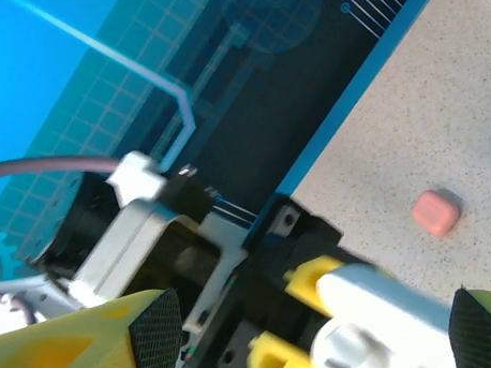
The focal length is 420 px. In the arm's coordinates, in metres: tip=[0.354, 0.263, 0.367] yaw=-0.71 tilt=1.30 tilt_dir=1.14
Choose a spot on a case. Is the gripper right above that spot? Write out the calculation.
Case: pixel (391, 343)
Spot straight below the gripper: (416, 348)
Error right in the image ≈ -0.008 m
Error up in the image ≈ 0.003 m
Image right, in the arm's axes = (cos(yaw), sin(yaw)) = (cos(-0.71), sin(-0.71)) = (0.758, -0.652)
Image up, in the arm's axes = (-sin(yaw), cos(yaw)) = (0.652, 0.758)
Move = error right × image right + error up × image up = -0.008 × (0.758, -0.652) + 0.003 × (0.652, 0.758) = (-0.004, 0.007) m
Target = tip + move = (0.354, 0.263) + (-0.004, 0.007) = (0.350, 0.270) m
Length of the move = √((-0.004)² + 0.007²) = 0.008 m
Lined up (within 0.02 m)? 0.008 < 0.02, so yes
